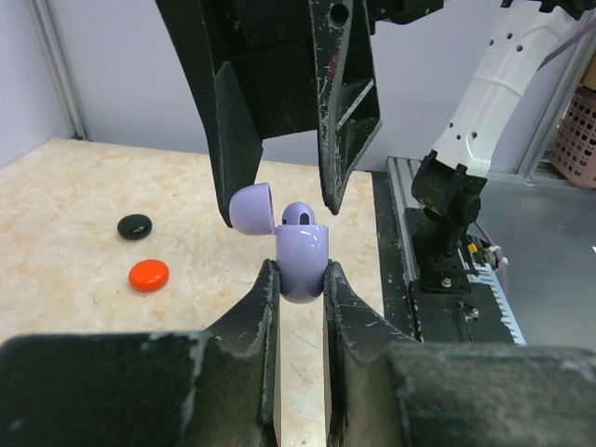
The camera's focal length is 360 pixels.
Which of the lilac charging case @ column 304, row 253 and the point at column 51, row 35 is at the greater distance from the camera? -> the point at column 51, row 35
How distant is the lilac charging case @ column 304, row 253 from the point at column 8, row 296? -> 19.1 in
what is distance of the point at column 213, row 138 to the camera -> 6.3 in
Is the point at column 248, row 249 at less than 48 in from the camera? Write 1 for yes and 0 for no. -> 1
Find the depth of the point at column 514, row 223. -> 25.3 in
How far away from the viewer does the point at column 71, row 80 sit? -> 31.0 in
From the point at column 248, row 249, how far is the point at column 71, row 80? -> 23.8 in
